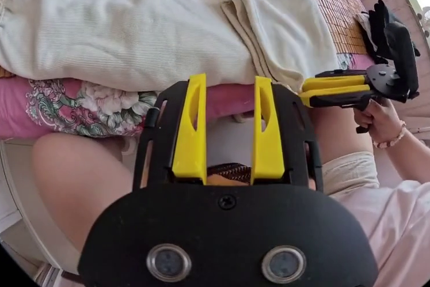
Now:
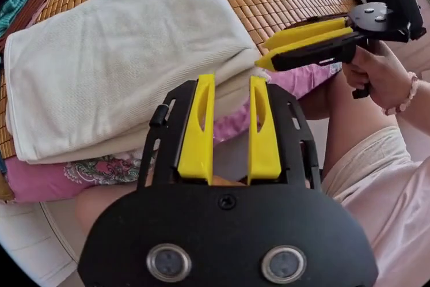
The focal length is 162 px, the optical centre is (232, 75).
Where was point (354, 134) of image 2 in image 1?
[331, 150]
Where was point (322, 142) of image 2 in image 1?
hidden
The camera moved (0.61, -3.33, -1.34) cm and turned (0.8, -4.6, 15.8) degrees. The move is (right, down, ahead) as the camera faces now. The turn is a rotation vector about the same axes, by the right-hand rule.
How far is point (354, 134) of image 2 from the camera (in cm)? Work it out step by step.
In image 1: (331, 150)
Lens distortion: too large to triangulate
Depth by eye ≈ 30.2 cm
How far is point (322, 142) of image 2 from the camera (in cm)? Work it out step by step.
In image 1: hidden, so can't triangulate
Depth by eye ≈ 92.4 cm
